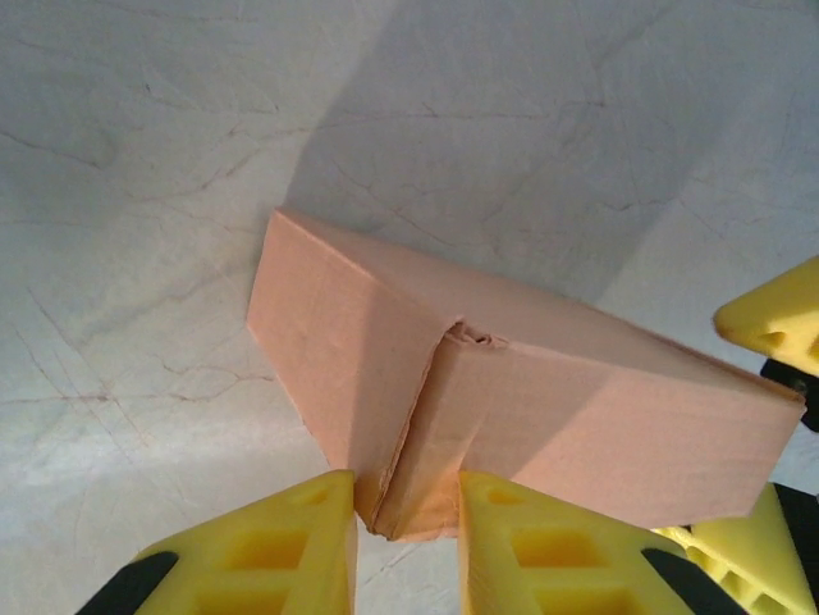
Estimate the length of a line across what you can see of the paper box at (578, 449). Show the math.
Actual size ≈ 16.4 cm
Opposite edges: (266, 351), (752, 505)
Size in pixels = √((752 - 266)² + (505 - 351)²) = 510 px
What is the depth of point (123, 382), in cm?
15.2
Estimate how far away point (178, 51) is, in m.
0.142
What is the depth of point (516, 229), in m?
0.222
